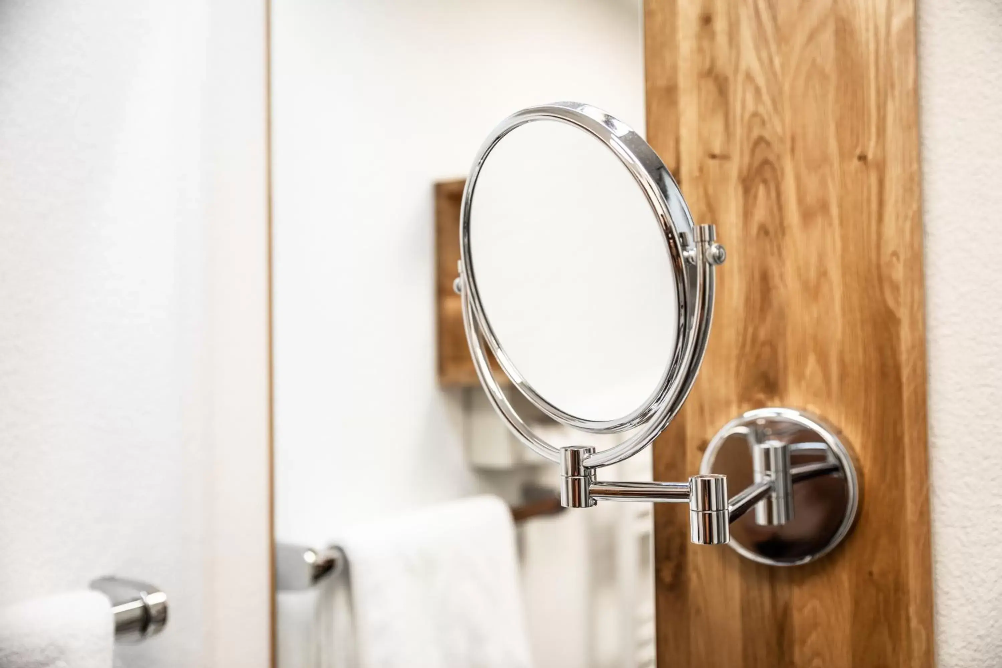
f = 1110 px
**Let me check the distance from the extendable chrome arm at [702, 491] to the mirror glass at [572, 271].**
15.5 cm

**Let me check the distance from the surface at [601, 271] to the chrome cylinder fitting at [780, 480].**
17.0 cm

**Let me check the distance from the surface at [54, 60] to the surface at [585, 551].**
48.3 cm

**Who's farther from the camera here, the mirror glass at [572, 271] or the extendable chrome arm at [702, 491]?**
the mirror glass

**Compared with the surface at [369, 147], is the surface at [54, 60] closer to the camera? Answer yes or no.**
yes

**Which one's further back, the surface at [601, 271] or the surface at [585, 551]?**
the surface at [585, 551]

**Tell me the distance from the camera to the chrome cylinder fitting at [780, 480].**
66.5 cm

